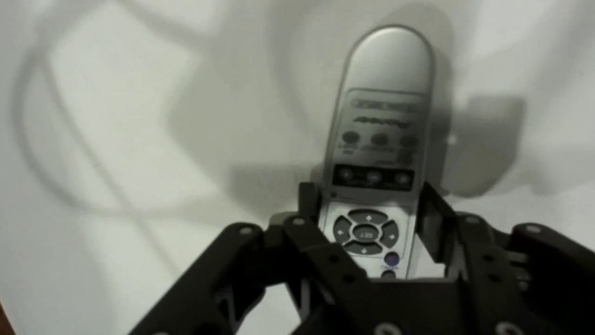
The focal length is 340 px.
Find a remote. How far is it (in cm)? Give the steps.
Pixel: (374, 158)
Edges: (328, 142), (425, 158)
Apparent span = √((425 - 328)² + (158 - 142)²) = 98 px
True span ≈ 4.1 cm
Distance = focal length · true span / apparent span = 340 · 4.1 / 98 = 14.2 cm
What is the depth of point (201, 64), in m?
0.160
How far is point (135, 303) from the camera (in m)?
0.206
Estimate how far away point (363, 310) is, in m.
0.075
